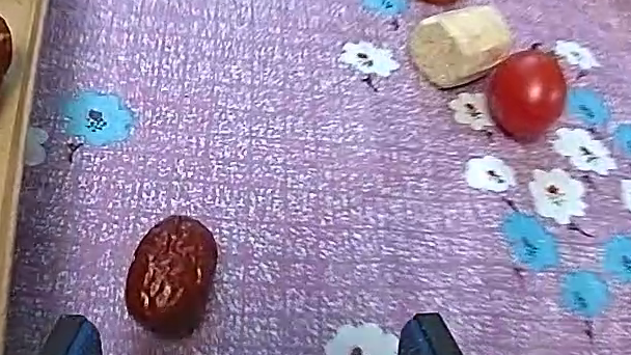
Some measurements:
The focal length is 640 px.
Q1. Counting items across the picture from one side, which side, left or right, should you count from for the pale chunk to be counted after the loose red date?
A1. left

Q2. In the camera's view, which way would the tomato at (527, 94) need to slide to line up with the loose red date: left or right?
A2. left

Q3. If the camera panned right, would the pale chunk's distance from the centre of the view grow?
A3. no

